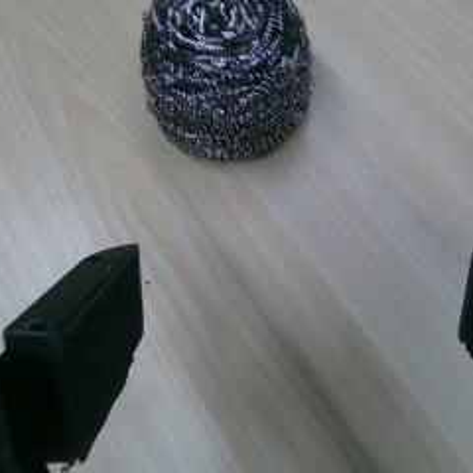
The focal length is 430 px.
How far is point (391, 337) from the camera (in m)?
0.142
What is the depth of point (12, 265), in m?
0.156
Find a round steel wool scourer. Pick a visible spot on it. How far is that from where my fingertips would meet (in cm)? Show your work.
Where the fingertips would meet: pixel (293, 269), depth ≈ 11.2 cm
Round steel wool scourer: pixel (227, 56), depth ≈ 13.2 cm
Ahead = object depth − fingertip depth = 13.2 − 11.2 = 2.0 cm
Right of the fingertips ≈ -1.9 cm
Down from the fingertips ≈ -6.4 cm
Straight-line distance = √(ahead² + right² + down²) = √(2.0² + (-1.9)² + (-6.4)²) = 7.0 cm
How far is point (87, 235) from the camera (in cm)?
15.8
